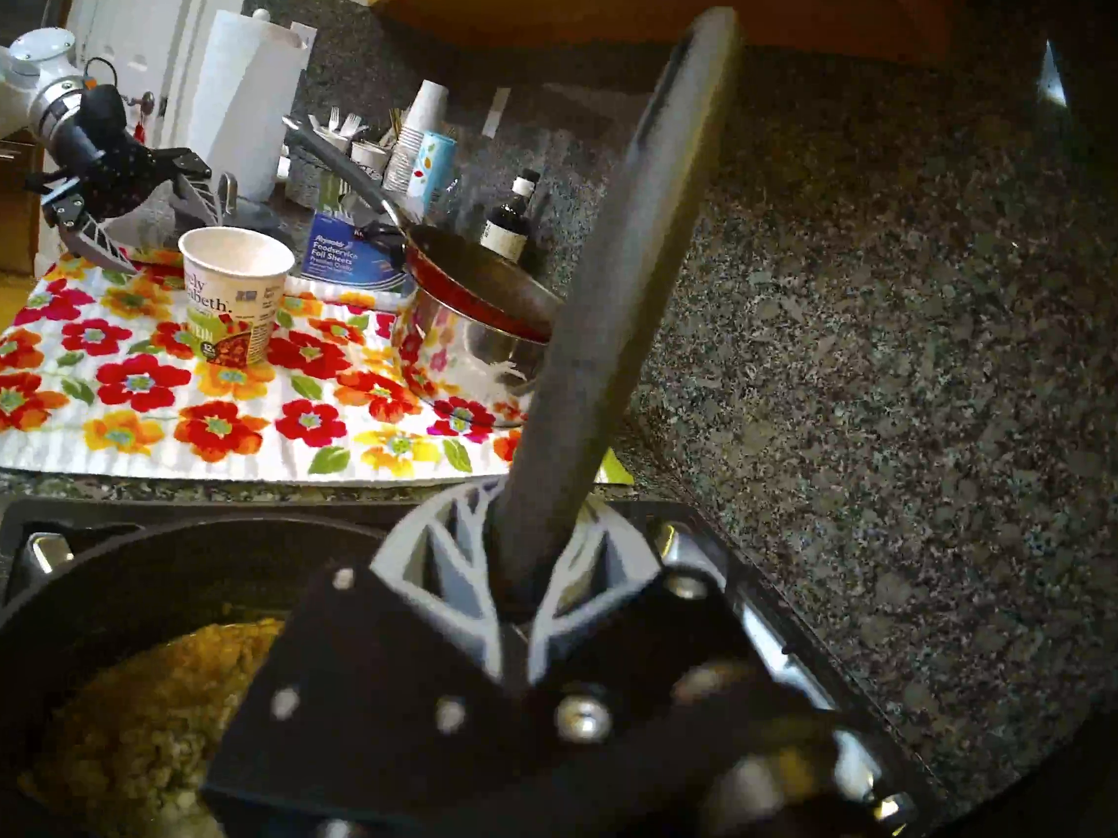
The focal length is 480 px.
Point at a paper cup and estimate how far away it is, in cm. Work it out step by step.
Position in the image: (221, 283)
Edge pixels: (187, 296), (281, 296)
Size in the image = 281 - 187 = 94 px
True size ≈ 7.1 cm
Distance = focal length * true size / size in the image = 480 * 7.1 / 94 = 36.3 cm
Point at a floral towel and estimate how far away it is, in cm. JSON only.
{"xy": [94, 384], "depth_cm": 30.1}
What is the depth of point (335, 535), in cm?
14.3
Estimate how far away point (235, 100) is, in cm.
64.4
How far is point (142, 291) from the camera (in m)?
0.42
